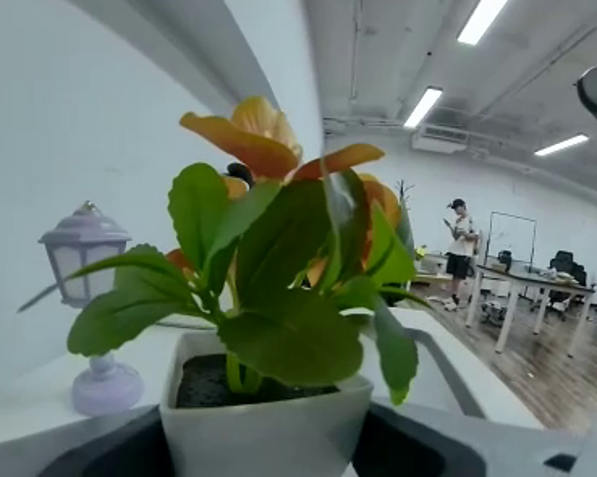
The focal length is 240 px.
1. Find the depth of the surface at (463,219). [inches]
The surface at (463,219) sits about 151.5 inches away.
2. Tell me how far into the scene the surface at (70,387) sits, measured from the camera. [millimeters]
It's 167 millimeters away.
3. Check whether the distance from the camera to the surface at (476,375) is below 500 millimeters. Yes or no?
yes
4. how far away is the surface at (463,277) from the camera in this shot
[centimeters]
That's 377.0 centimeters.
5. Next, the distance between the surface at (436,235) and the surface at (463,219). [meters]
roughly 1.105 meters
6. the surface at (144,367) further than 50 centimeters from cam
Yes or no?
no
